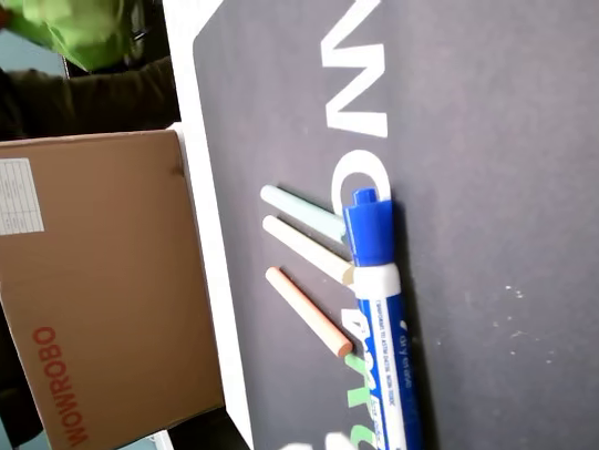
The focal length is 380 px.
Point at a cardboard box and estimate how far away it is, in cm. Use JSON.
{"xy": [95, 287], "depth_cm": 45.5}
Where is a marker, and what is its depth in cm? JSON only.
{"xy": [384, 345], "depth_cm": 14.0}
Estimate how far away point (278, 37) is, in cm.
18.5
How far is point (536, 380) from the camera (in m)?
0.108
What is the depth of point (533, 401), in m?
0.110
